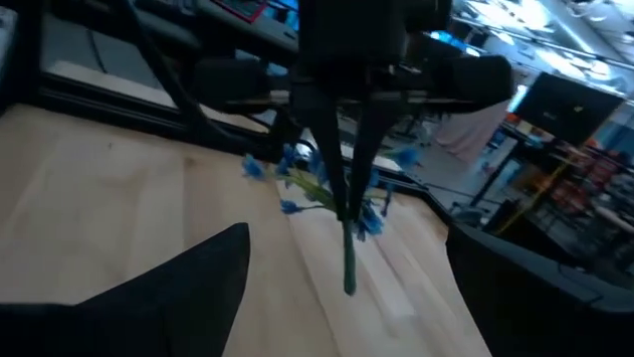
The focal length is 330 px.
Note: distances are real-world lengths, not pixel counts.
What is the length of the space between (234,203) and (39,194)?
0.633 feet

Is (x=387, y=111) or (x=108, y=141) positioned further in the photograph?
(x=108, y=141)

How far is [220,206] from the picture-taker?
403 mm

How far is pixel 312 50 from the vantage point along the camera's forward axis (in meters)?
0.187

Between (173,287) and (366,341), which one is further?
(366,341)

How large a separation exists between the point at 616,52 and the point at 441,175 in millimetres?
2876

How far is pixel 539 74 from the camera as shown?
2609 mm

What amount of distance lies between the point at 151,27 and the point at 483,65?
766 millimetres

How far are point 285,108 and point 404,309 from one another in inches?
11.91

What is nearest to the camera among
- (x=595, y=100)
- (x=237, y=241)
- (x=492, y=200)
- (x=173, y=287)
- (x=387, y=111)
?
(x=173, y=287)

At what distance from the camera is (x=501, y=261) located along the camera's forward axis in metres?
0.078

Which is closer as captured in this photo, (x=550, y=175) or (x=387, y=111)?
(x=387, y=111)

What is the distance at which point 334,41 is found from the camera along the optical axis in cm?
18.2

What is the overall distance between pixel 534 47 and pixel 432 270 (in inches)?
216.47

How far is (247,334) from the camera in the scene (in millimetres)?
276

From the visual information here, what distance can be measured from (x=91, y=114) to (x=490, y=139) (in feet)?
15.757

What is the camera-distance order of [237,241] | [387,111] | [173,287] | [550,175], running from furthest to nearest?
[550,175] > [387,111] > [237,241] > [173,287]

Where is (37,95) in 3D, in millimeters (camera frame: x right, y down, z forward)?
(-345, -103, 405)

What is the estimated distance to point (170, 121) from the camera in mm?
486

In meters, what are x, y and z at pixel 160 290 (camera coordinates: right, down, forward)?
(-0.030, 0.022, 0.063)

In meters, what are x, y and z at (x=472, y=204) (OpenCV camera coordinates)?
(1.537, 0.258, 3.183)

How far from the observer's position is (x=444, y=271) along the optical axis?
51.2 centimetres

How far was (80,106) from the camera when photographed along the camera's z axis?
1.396 feet
